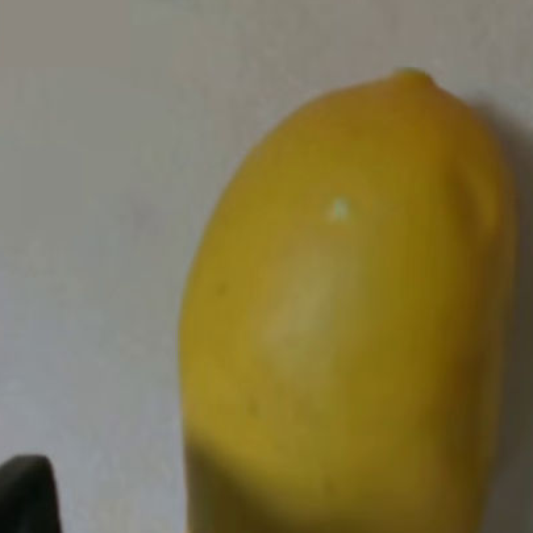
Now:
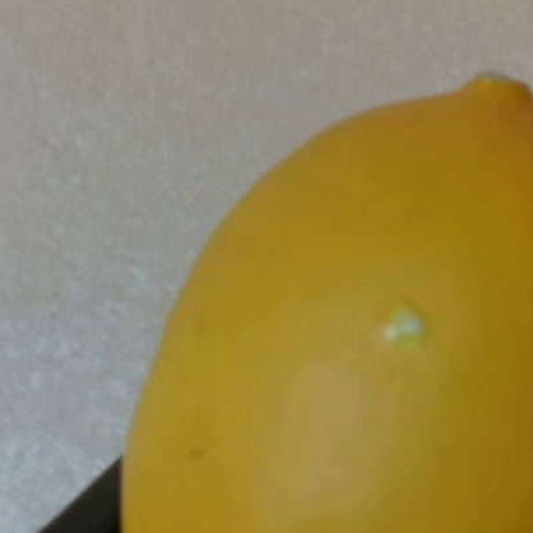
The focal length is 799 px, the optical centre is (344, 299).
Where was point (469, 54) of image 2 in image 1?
out of view
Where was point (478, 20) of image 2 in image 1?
out of view
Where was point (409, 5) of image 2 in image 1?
out of view
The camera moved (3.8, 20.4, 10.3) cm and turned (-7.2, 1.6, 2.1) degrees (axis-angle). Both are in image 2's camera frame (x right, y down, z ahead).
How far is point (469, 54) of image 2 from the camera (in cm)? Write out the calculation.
Match in image 1: out of view, so can't triangulate
Estimated depth ≈ 12.8 cm
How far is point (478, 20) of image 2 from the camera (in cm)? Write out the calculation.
Match in image 1: out of view, so can't triangulate
Estimated depth ≈ 12.6 cm
